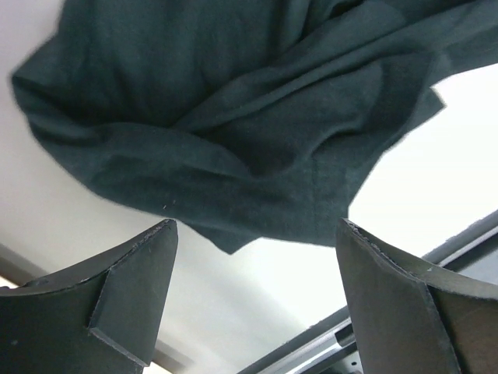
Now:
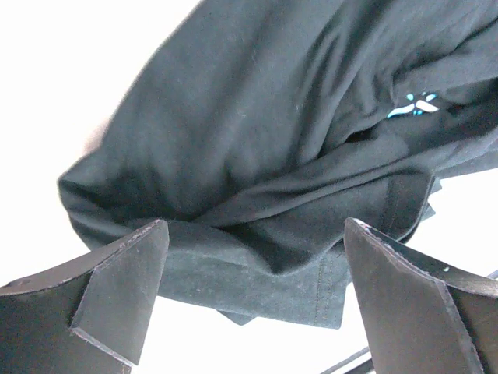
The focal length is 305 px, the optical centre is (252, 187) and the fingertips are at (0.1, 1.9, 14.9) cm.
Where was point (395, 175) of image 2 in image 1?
[391, 56]
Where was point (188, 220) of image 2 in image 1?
[162, 126]
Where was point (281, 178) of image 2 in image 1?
[258, 71]
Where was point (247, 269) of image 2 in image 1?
[230, 180]
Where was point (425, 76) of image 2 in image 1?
out of view
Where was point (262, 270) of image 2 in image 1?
[246, 177]
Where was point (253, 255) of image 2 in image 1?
[234, 162]
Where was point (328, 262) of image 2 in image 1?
[321, 165]
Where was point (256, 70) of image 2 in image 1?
out of view
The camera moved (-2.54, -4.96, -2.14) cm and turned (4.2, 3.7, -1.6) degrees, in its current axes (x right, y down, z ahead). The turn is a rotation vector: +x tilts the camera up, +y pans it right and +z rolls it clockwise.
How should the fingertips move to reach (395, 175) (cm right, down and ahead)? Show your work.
In image 1: (391, 56)
Lens distortion: small
Corrected for the turn = (391, 56) rotated by (-4.2, -3.7, 1.6) degrees = (368, 88)
Shift in y = 88 - 175 = -87 px
Pixels from centre = 88 - 187 = -99 px
Depth = (focal length · move down - pixels from centre · move ahead) / shift = (305 · (-4.96) - (-99) · (-2.14)) / (-87) = (-1512.8 - 211.86) / (-87) = -1724.66 / (-87) = 19.8 cm
Right of the camera = (x - centre x) · depth / focal length = (395 - 252) · 19.8 / 305 = 9.3 cm
Down from the camera = (y - centre y) · depth / focal length = (175 - 187) · 19.8 / 305 = -0.8 cm
Offset = (right, down, depth) - fingertips = (9.3, -0.8, 19.8) - (0.1, 1.9, 14.9) = (9.2, -2.7, 4.9) cm
Between the fingers? no
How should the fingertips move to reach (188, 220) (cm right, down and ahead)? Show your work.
In image 1: (162, 126)
Lens distortion: small
Corrected for the turn = (162, 126) rotated by (-4.2, -3.7, 1.6) degrees = (143, 145)
Shift in y = 145 - 220 = -75 px
Pixels from centre = 145 - 187 = -42 px
Depth = (focal length · move down - pixels from centre · move ahead) / shift = (305 · (-4.96) - (-42) · (-2.14)) / (-75) = (-1512.8 - 89.88) / (-75) = -1602.68 / (-75) = 21.4 cm
Right of the camera = (x - centre x) · depth / focal length = (188 - 252) · 21.4 / 305 = -4.5 cm
Down from the camera = (y - centre y) · depth / focal length = (220 - 187) · 21.4 / 305 = 2.3 cm
Offset = (right, down, depth) - fingertips = (-4.5, 2.3, 21.4) - (0.1, 1.9, 14.9) = (-4.6, 0.4, 6.5) cm
Between the fingers? no
